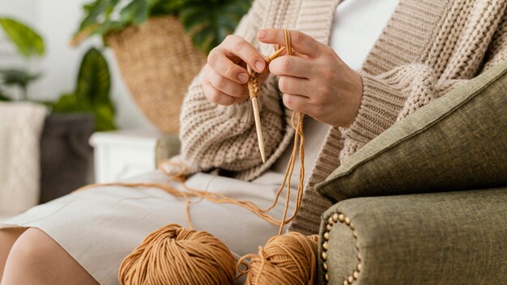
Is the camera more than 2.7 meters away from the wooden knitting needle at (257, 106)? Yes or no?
No.
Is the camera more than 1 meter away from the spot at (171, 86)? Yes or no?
Yes.
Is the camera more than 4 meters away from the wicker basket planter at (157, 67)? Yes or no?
No.
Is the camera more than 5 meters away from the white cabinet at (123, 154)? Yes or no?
No.
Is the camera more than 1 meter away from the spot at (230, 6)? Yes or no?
Yes.
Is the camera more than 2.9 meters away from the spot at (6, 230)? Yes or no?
No.
